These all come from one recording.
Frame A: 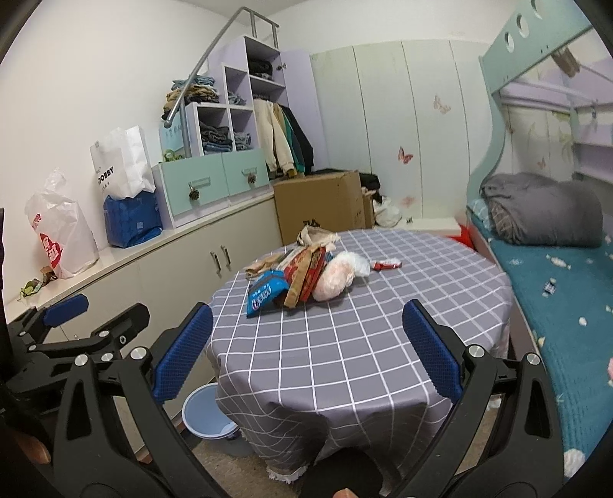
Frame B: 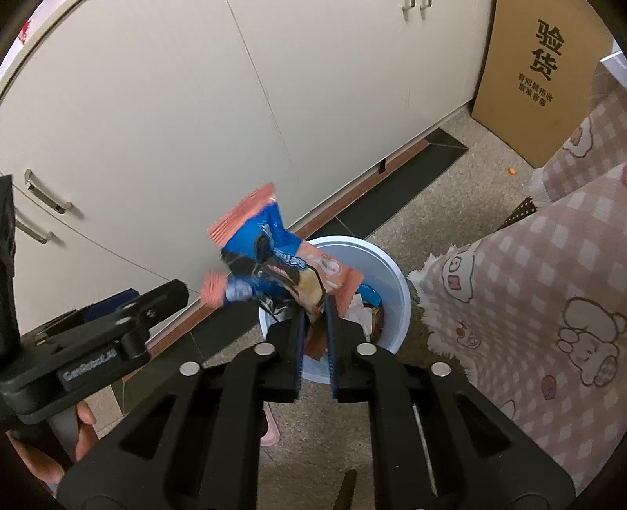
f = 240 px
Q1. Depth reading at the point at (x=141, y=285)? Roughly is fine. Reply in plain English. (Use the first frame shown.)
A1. The point at (x=141, y=285) appears at a camera distance of 679 millimetres.

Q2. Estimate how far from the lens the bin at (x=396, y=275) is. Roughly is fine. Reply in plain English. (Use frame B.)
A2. The scene depth at the bin at (x=396, y=275) is 367 millimetres.

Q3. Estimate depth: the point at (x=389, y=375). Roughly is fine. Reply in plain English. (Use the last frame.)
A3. The depth of the point at (x=389, y=375) is 63 millimetres.

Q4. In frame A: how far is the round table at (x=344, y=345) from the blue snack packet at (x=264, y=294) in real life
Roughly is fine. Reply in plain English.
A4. Taking depth into account, the blue snack packet at (x=264, y=294) and the round table at (x=344, y=345) are 156 millimetres apart.

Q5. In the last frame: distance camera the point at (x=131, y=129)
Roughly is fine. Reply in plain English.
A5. The distance between the lens and the point at (x=131, y=129) is 226 millimetres.

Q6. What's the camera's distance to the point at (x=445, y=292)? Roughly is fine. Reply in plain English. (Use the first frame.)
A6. The point at (x=445, y=292) is at a depth of 333 millimetres.

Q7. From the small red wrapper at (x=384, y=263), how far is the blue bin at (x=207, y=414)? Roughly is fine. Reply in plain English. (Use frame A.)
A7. The actual distance between the small red wrapper at (x=384, y=263) and the blue bin at (x=207, y=414) is close to 869 millimetres.

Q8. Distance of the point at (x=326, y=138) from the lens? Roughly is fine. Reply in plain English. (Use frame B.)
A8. Relative to the camera, the point at (x=326, y=138) sits at a depth of 486 millimetres.

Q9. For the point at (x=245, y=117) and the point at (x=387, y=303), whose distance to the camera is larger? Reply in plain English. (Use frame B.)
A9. From the camera's viewpoint, the farther of the point at (x=245, y=117) and the point at (x=387, y=303) is the point at (x=387, y=303).

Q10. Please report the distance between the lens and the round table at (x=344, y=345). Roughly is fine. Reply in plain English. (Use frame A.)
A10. Along the camera's viewing axis, the round table at (x=344, y=345) is 282 millimetres out.

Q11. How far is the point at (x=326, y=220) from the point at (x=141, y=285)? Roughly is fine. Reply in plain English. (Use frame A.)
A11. A straight line from the point at (x=326, y=220) to the point at (x=141, y=285) would be 962 millimetres long.

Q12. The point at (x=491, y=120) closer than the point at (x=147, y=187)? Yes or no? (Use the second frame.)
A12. no

